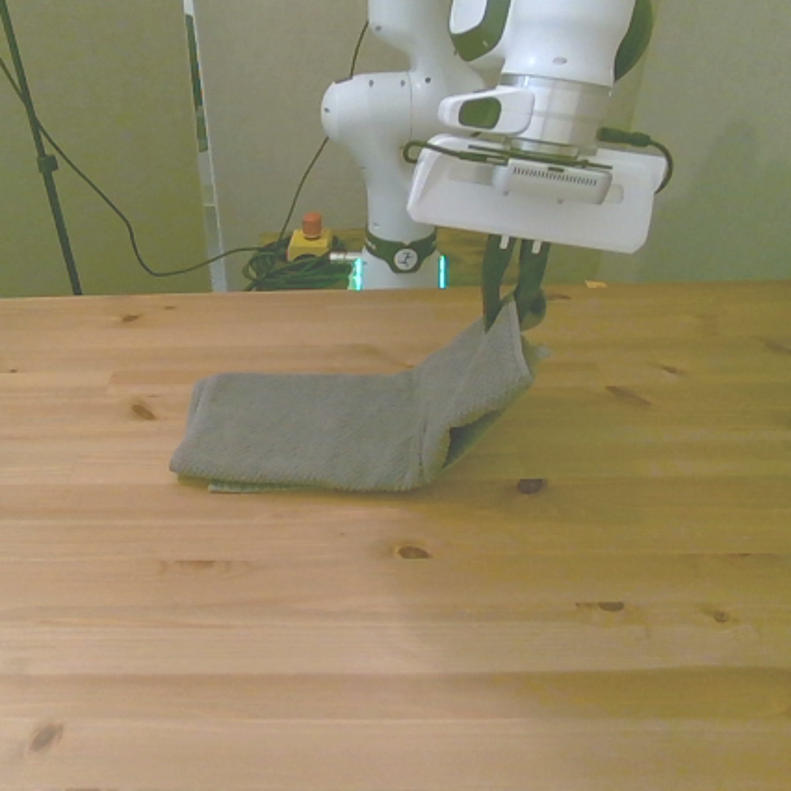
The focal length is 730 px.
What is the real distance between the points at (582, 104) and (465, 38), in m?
0.12
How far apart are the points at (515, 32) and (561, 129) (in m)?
0.09
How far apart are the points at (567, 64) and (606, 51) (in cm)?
3.1
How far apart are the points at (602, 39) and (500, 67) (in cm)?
11.2
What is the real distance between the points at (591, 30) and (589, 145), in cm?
8.3
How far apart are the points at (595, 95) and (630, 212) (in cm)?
10.4
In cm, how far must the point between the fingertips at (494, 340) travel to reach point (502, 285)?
5.6
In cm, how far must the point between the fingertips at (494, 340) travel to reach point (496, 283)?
5.8
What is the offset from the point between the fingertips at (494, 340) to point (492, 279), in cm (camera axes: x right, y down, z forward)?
-1.0, -5.3, -3.0
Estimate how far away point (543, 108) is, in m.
0.55
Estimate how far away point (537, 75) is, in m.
0.55
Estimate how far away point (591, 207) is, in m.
0.60
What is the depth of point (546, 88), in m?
0.55
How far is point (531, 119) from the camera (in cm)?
55.7
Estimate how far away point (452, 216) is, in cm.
60.9
